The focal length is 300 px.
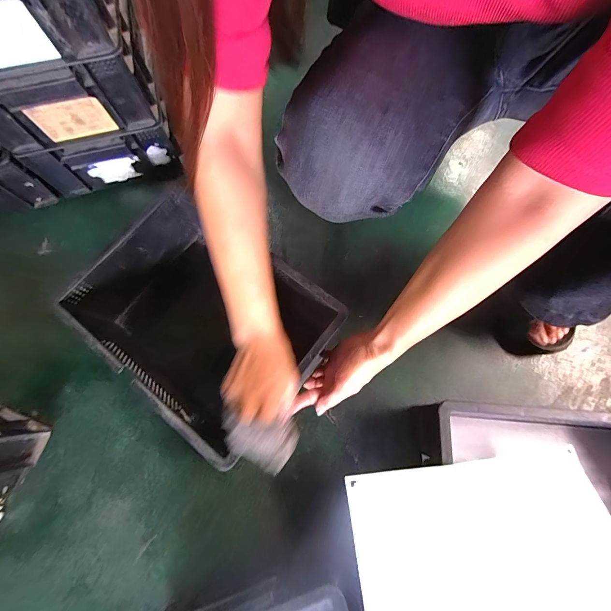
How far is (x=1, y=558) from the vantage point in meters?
0.427

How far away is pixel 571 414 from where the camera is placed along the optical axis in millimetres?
342

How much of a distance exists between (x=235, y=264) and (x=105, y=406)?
1.179 ft

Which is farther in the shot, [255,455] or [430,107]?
[255,455]

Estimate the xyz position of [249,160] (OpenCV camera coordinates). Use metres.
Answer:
(-0.055, -0.143, 0.293)

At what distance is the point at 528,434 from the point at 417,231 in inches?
14.33

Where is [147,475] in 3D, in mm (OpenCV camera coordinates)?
(-238, 255, 448)

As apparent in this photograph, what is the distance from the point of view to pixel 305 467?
1.450 feet

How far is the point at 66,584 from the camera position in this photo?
41.5 centimetres

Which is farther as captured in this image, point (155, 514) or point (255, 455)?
point (155, 514)

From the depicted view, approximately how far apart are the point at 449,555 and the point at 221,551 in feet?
0.990

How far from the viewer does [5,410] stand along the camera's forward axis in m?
0.471

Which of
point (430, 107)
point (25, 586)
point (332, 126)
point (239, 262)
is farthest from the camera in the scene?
point (25, 586)

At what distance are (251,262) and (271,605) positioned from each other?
1.168ft

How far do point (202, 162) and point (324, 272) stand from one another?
0.996 ft

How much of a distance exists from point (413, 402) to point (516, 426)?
14.7cm

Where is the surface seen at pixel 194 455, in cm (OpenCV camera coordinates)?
(-16.9, 22.9, 45.5)

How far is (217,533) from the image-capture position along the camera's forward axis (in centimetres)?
42.6

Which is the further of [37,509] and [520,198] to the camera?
[37,509]

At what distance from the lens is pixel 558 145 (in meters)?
0.185

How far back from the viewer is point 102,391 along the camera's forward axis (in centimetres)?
48.2

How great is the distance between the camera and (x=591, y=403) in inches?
17.60

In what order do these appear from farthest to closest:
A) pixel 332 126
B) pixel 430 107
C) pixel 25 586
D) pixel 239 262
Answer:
pixel 25 586
pixel 239 262
pixel 430 107
pixel 332 126
